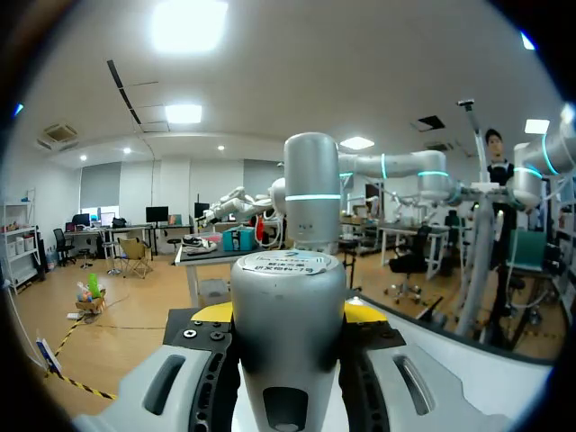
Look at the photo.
Does the silver probe at (290,287) appear closer to the camera than point (340,78) in this picture? (Y/N)
Y

For point (195,144) and point (240,342), which is farther from the camera?
point (195,144)

i need the depth for point (270,124)
Report lengths in metres.
about 3.19 m

how far away is the silver probe at (290,287) from point (403,201)
Report lengths in metres.
about 4.01 m

